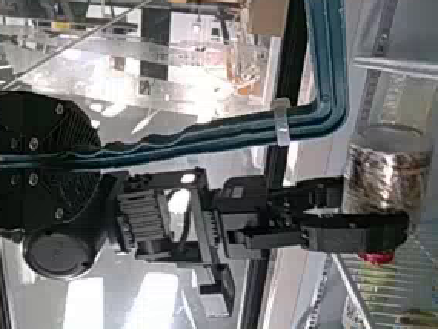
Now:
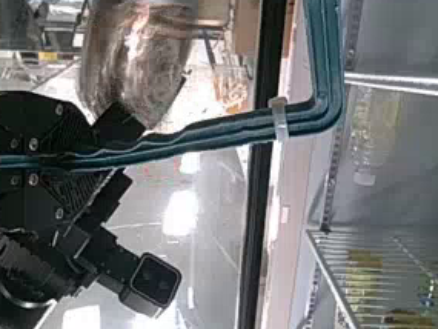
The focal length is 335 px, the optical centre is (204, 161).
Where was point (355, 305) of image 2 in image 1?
[368, 302]
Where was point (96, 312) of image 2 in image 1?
[102, 288]
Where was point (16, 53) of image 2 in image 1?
[28, 21]
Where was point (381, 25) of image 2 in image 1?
[420, 7]
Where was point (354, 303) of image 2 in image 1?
[367, 300]
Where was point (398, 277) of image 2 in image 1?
[413, 275]
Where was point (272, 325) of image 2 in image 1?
[278, 312]
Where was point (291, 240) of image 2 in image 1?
hidden
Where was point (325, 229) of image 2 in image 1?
hidden
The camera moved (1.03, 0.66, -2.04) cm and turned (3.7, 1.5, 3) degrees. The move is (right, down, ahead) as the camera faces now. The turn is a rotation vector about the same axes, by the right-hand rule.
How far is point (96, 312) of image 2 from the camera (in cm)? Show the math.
Same point in image 1: (102, 288)
Lens distortion: small
Corrected for the turn = (102, 288) rotated by (-3.7, -1.5, -3) degrees = (97, 320)
Disparity in y = 320 − 312 = 8 px, too small to triangulate
Depth ≈ 71.6 cm
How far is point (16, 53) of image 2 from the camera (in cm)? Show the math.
Same point in image 1: (28, 21)
Lens distortion: small
Corrected for the turn = (28, 21) rotated by (-3.7, -1.5, -3) degrees = (14, 53)
Disparity in x = 14 − 16 = -2 px, too small to triangulate
Depth ≈ 58.3 cm
